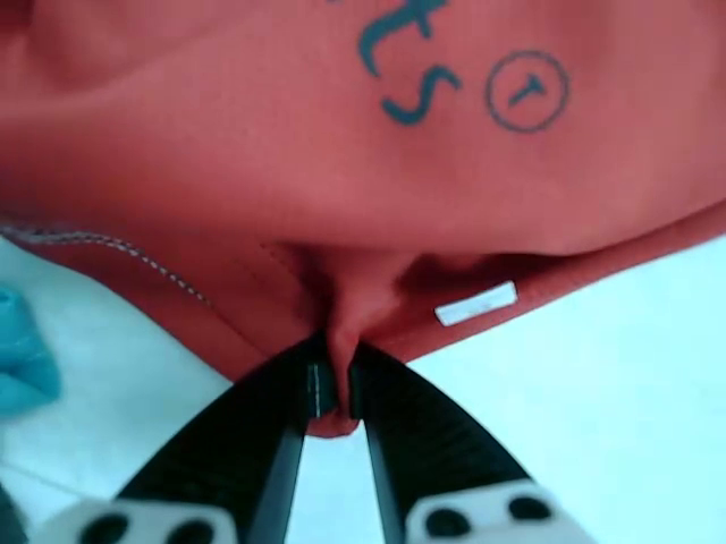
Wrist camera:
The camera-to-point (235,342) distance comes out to 12.5 centimeters.
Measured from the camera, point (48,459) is 13.2 centimeters away.
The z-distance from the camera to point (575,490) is 14.6 centimeters.
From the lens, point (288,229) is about 11.3 centimeters away.
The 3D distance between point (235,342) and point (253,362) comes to 0.7 centimeters.
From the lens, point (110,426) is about 13.0 centimeters away.
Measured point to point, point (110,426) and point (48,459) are 1.9 centimeters apart.
